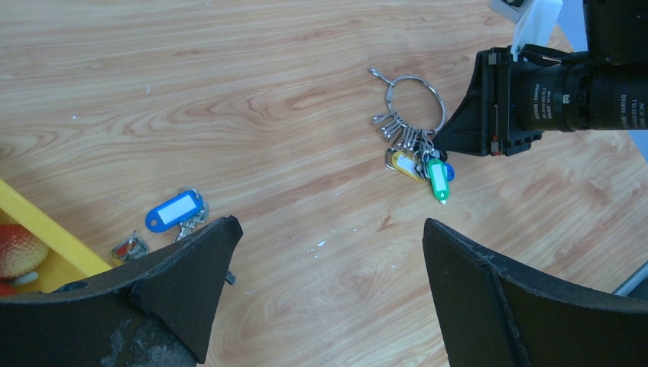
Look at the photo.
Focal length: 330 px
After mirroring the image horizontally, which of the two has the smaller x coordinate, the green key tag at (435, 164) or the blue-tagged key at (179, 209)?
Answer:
the green key tag
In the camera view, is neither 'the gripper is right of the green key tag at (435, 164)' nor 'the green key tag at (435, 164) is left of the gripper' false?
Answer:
no
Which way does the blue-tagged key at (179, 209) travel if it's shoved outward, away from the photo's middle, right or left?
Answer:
left
